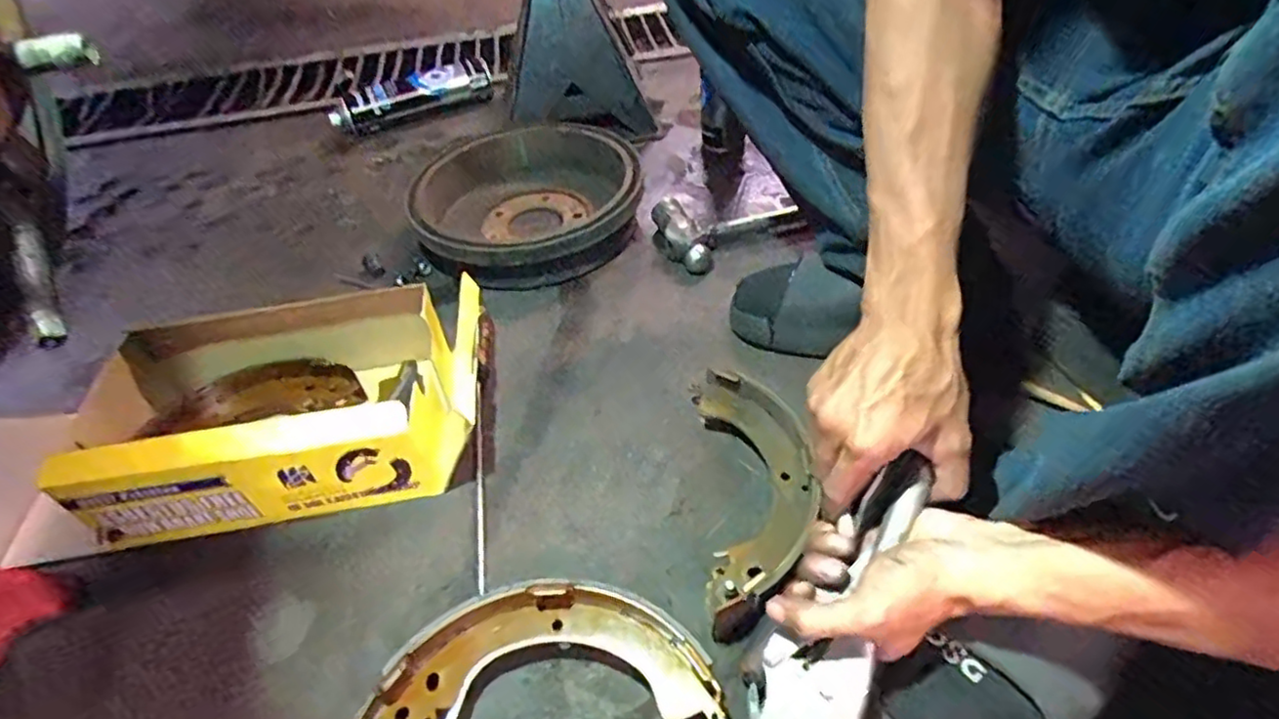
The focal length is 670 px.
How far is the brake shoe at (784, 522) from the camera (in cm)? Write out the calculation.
Opposite edges: (713, 369), (734, 643)
Actual size across the view ≈ 22.2 cm
Size in the image = sqrt((734 - 713)^2 + (643 - 369)^2) = 275 px
Distance = focal length * actual size / size in the image = 670 * 22.2 / 275 = 54.1 cm
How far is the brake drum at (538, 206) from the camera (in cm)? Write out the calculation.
Opposite edges: (405, 200), (641, 200)
Actual size across the view ≈ 30.5 cm
Size in the image = 641 - 405 = 236 px
Distance = focal length * actual size / size in the image = 670 * 30.5 / 236 = 86.6 cm
